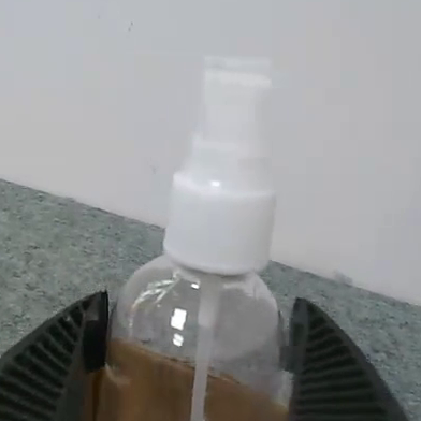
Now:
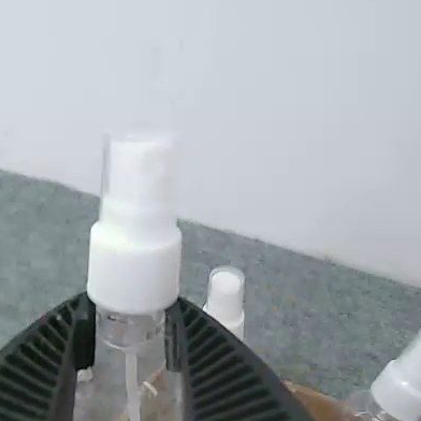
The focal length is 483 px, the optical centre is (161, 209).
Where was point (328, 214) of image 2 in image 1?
[342, 208]
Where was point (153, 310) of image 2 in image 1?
moved
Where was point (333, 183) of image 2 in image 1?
[354, 157]
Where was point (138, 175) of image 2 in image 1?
moved
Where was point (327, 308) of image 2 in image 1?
hidden
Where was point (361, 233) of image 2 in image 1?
[390, 240]
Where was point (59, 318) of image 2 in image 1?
on the gripper
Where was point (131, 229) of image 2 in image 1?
moved
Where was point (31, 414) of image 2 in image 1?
on the gripper
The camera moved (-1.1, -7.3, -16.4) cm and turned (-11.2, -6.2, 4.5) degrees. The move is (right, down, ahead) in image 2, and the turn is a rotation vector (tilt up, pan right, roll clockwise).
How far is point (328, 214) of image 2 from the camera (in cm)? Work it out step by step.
Match in image 1: (342, 208)
Lens distortion: small
Without the rotation = (342, 208) rotated by (11.2, 6.2, -4.5) degrees = (405, 92)
Disparity in y = 92 − 214 = -122 px
Pixels from centre = 92 − 209 = -117 px
Depth = (focal length × move down − pixels from centre × move ahead) / disparity = (483 × (-7.3) − (-117) × (-16.4)) / (-122) = (-3525.9 − 1918.8) / (-122) = -5444.7 / (-122) = 44.6 cm
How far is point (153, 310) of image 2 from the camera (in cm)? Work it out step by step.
Match in image 1: it moved, so can't triangulate
Depth ≈ 11.8 cm
